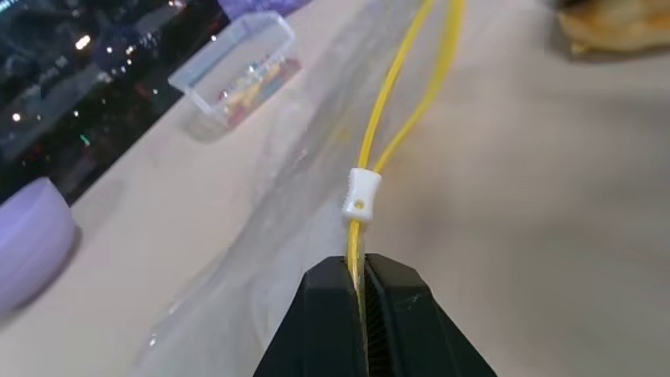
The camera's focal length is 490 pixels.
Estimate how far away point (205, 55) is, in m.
0.522
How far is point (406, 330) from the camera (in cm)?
7.0
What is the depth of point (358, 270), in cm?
9.3
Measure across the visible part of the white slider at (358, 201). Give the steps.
Real span ≈ 1.1 cm
Opposite edges: (354, 219), (366, 170)
Apparent span = √((366 − 354)² + (219 − 170)²) = 50 px
